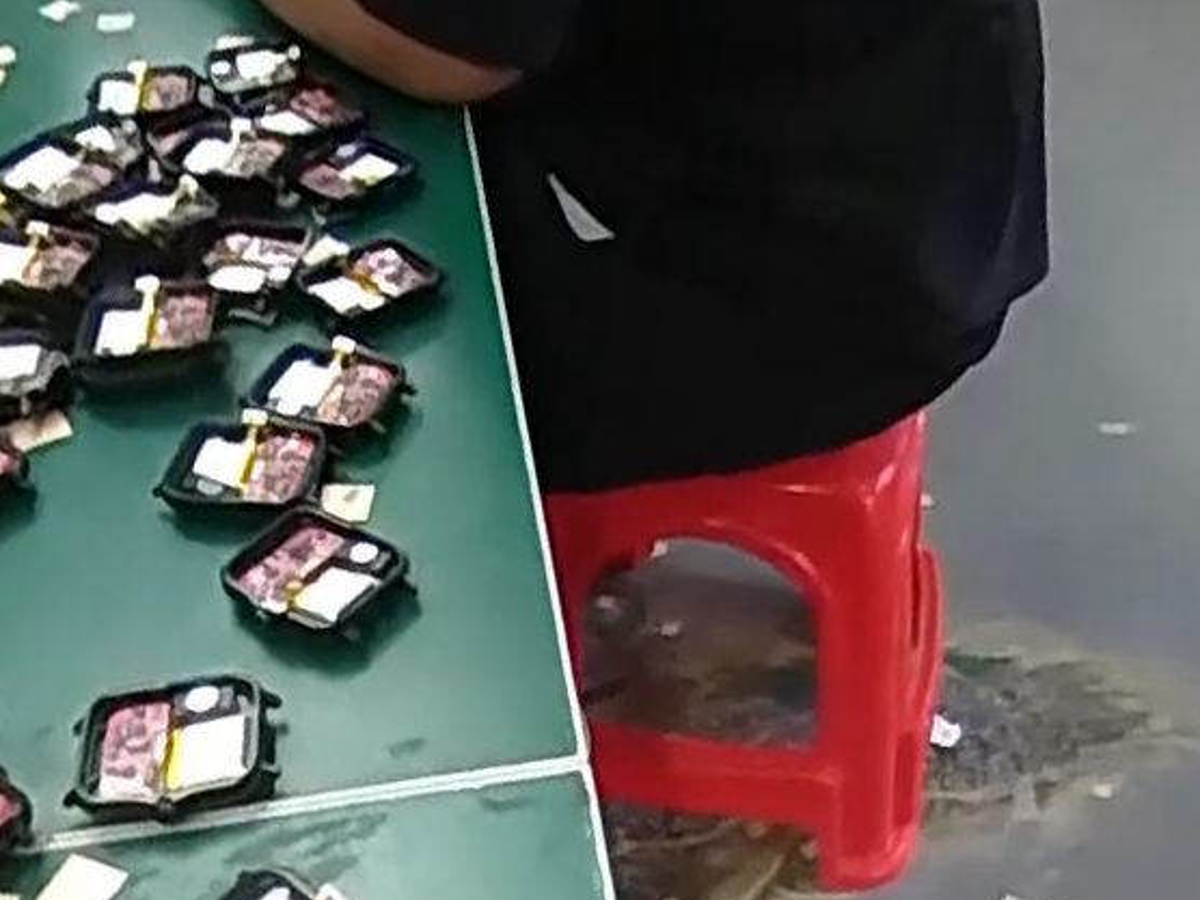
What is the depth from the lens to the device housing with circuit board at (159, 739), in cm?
35.0
